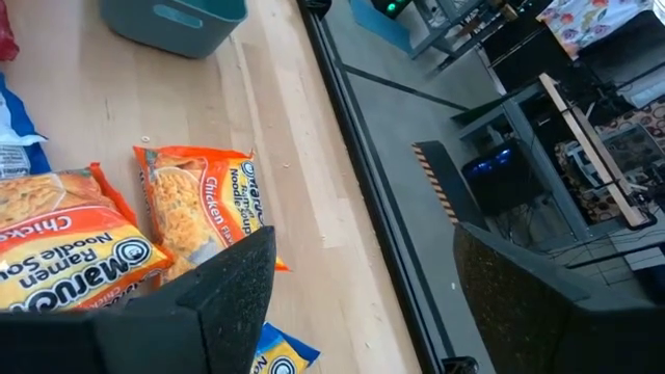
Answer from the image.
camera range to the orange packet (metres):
0.276
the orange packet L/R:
left
